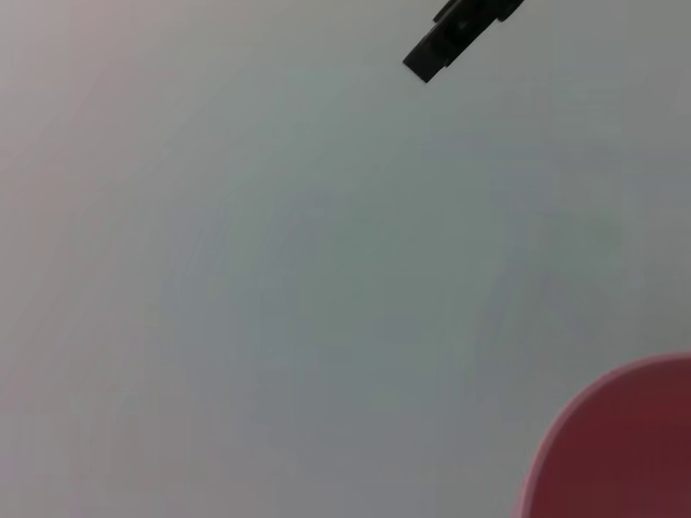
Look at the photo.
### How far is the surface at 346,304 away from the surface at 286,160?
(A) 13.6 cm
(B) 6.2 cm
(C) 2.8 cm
A

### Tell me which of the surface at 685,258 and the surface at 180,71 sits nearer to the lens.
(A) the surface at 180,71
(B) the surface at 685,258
B

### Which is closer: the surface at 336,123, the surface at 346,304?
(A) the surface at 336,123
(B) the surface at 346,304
B

